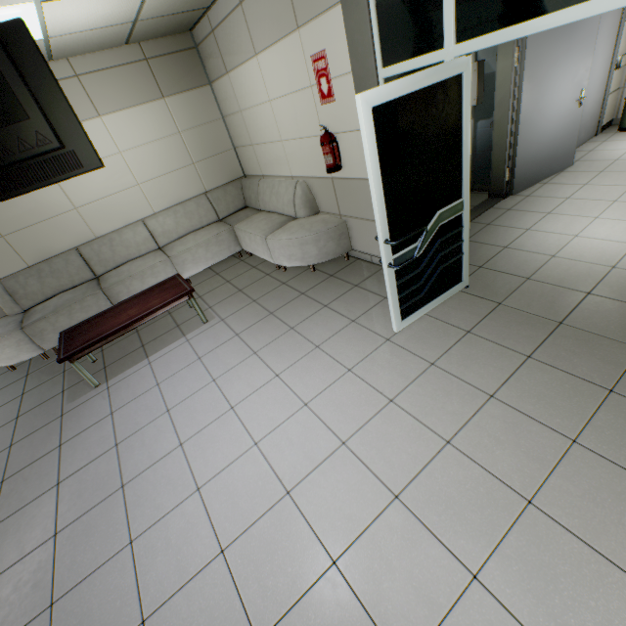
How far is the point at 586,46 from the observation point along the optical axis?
13.4 feet

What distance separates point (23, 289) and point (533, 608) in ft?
21.0

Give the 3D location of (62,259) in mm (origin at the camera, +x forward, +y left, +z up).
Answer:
(4836, 3876, 824)

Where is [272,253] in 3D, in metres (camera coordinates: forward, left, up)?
(4.61, 0.60, 0.87)

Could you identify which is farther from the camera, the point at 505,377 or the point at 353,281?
the point at 353,281

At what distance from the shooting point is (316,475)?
2139 millimetres

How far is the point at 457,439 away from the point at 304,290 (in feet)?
8.56

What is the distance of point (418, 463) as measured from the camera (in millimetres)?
2025

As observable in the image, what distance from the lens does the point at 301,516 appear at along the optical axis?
1958mm

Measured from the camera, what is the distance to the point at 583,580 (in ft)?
4.67

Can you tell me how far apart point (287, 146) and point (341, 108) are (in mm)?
1370

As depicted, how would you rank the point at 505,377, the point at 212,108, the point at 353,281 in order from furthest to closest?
1. the point at 212,108
2. the point at 353,281
3. the point at 505,377

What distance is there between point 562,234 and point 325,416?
346 cm

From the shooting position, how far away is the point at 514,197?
15.4 feet

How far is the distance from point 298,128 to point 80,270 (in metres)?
3.97

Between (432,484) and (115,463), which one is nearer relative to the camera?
(432,484)

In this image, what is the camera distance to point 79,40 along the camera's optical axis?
3781 mm

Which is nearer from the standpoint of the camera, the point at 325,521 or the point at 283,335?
the point at 325,521

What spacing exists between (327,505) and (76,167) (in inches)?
112

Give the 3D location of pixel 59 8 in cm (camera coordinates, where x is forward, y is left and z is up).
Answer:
(289, 235, 282)

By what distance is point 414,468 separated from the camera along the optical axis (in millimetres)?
2008

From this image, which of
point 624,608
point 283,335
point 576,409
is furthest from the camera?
point 283,335

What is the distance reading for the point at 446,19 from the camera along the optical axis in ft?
7.11
